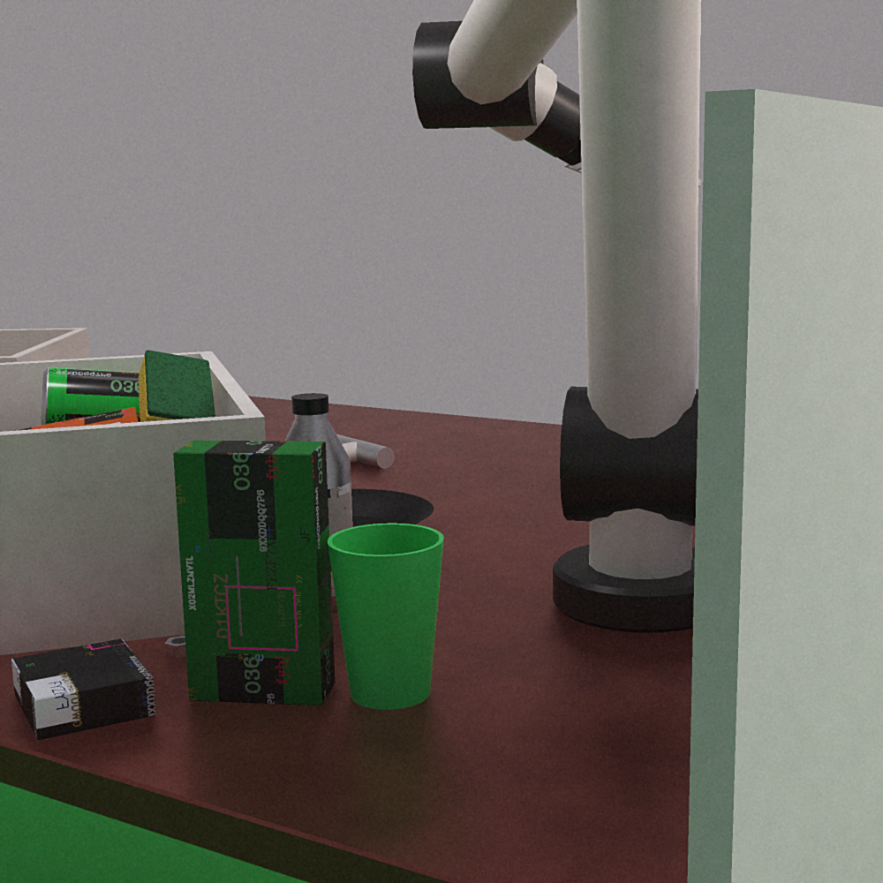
how far apart the nut near column 176, row 647 and the box near column 82, row 688
Give it in cm. Digits only.
Answer:
12.8
Estimate the true distance between the cup near column 388, row 609 and point column 267, row 639. Give it in cm. Digits only.
Answer:
8.9
Which is closer to the camera if you compare point column 539, row 576 and the box near column 82, row 688?
Answer:
box near column 82, row 688
Compare the depth of point column 771, row 443 and the nut near column 176, row 647; which is closer to the camera?
Answer:
point column 771, row 443
What's the camera depth reading for the cup near column 388, row 609 (cm)? Digits only.
Answer:
84.0
